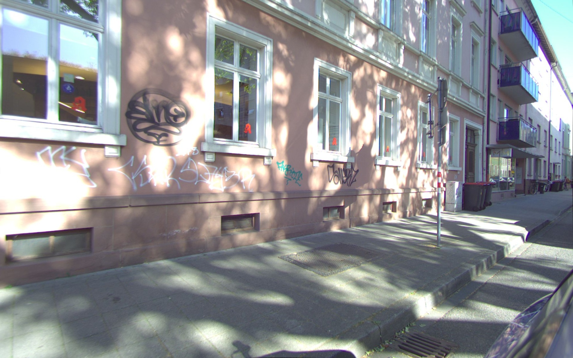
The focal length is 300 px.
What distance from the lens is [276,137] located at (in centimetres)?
562

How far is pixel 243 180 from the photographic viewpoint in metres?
5.17

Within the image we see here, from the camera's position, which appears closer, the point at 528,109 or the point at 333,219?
the point at 333,219

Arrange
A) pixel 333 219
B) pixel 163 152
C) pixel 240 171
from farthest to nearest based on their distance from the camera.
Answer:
1. pixel 333 219
2. pixel 240 171
3. pixel 163 152

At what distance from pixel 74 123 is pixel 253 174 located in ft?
8.78

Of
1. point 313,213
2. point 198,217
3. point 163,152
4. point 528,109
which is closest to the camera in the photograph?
point 163,152

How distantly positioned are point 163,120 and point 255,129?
1.81 m

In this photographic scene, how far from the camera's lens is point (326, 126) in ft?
22.4

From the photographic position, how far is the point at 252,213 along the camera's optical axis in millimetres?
5333

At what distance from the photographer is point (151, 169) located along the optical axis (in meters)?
4.13

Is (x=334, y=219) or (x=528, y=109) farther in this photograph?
(x=528, y=109)

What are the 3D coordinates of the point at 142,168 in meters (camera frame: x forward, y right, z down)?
(4.06, -1.91, -0.09)

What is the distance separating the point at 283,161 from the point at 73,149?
133 inches

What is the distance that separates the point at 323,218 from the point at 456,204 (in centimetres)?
694

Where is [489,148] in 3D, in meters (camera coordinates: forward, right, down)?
(14.61, 10.21, -1.29)

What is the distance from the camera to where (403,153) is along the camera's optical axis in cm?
890

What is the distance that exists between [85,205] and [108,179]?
406 millimetres

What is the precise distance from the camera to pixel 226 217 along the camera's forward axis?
5054 millimetres

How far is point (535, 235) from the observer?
7824 mm

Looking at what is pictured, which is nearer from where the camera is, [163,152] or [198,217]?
[163,152]

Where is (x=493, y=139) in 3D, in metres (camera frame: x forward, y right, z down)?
(15.13, 10.78, -1.77)

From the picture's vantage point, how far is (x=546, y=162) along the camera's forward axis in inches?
1035

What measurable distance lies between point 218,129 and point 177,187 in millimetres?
5012
